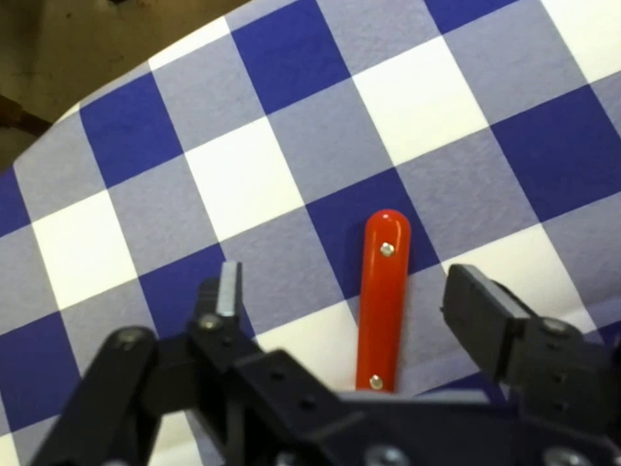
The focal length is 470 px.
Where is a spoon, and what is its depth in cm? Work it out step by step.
Position in the image: (384, 304)
Edges: (360, 298), (405, 302)
Size in pixels = √((405 − 360)² + (302 − 298)²) = 45 px
Real size ≈ 1.7 cm
Distance from the camera = focal length × real size / size in pixels = 470 × 1.7 / 45 = 17.8 cm
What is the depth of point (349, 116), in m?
0.20
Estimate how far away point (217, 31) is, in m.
0.22
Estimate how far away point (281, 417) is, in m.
0.08
